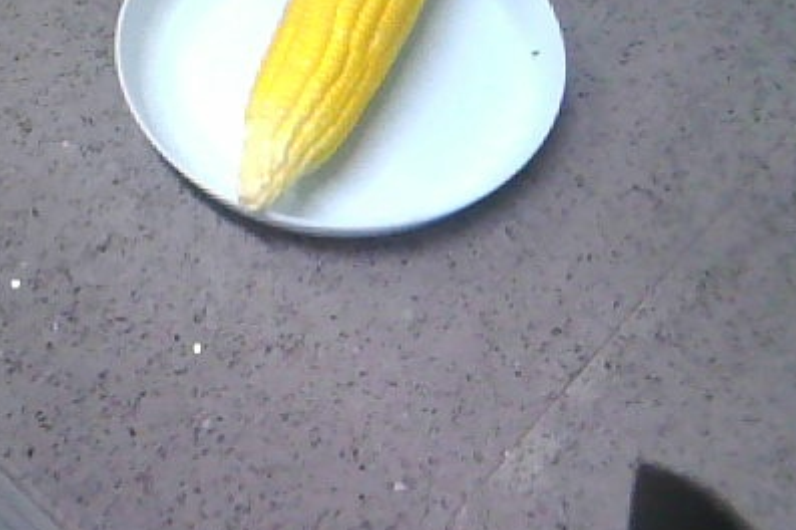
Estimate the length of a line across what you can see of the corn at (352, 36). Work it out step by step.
Physical size ≈ 4.6 cm
Edge pixels: (289, 4), (394, 58)
Size in pixels = √((394 − 289)² + (58 − 4)²) = 118 px
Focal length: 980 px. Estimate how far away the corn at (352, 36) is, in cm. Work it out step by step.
Depth = focal length × physical size ÷ size in pixels = 980 × 4.6 ÷ 118 = 38.2 cm
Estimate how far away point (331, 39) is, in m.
0.370
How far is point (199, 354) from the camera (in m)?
0.359
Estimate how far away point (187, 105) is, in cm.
40.6
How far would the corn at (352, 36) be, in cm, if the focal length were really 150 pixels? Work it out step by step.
Depth = focal length × physical size ÷ size in pixels = 150 × 4.6 ÷ 118 = 5.8 cm
